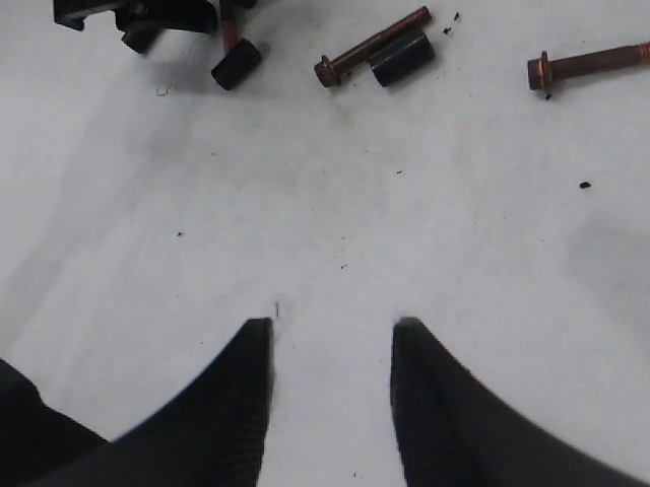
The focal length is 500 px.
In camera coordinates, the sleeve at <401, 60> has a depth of 28.0 cm.
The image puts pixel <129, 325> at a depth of 36.4 cm.
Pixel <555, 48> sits 25.6 cm from the camera.
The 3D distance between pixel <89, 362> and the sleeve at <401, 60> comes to 31.2 cm.
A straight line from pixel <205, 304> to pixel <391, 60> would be 19.6 cm long.
